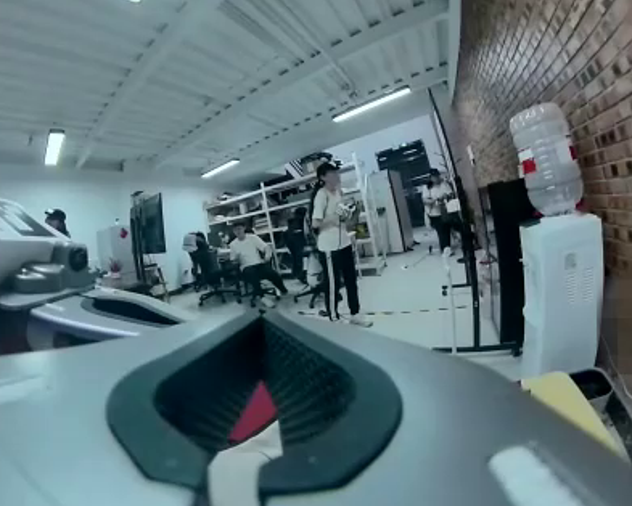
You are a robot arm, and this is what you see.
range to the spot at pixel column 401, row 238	4969 millimeters
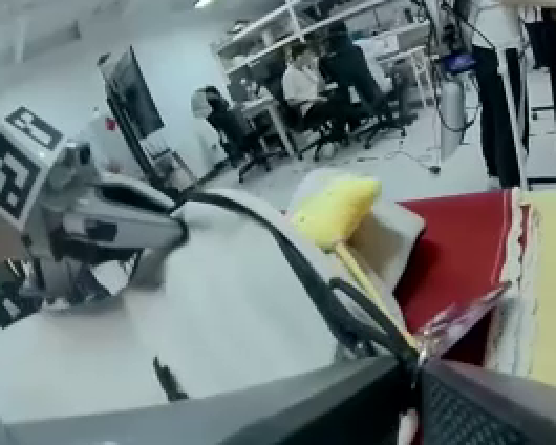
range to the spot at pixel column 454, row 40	937 millimeters
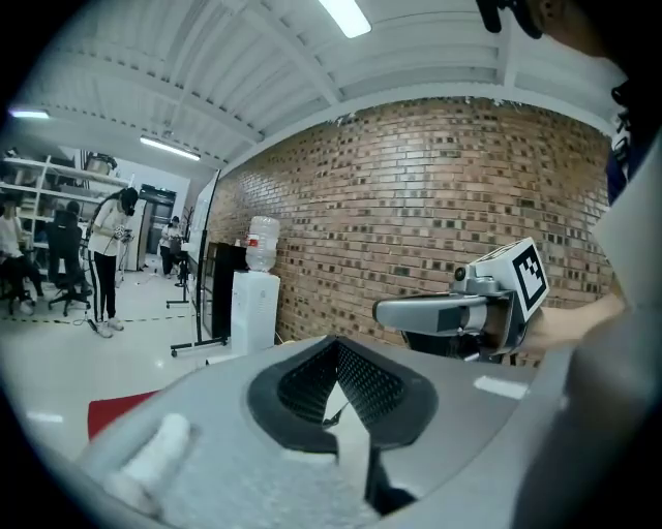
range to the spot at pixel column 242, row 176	2107 millimeters
